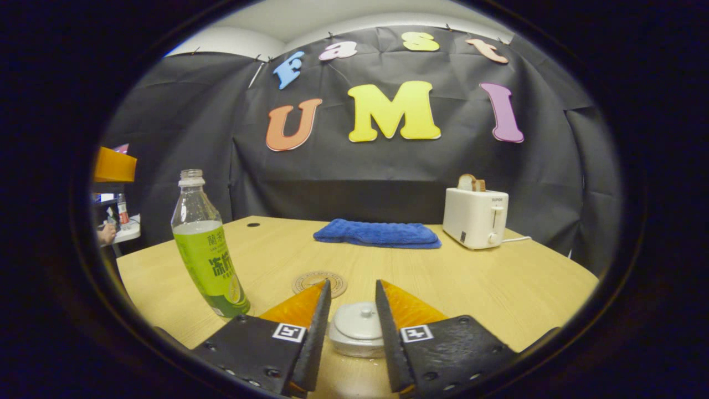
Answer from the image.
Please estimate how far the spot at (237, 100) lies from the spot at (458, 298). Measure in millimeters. ~1470 millimeters
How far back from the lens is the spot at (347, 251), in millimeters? Approximately 431 millimeters.
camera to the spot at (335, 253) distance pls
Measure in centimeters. Roughly 42.1 centimeters from the viewpoint.
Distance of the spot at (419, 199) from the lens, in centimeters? Close to 60.6 centimeters.
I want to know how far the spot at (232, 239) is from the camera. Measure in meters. The spot at (232, 239) sits about 0.480 meters away.
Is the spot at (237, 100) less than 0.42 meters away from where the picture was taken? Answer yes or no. No.
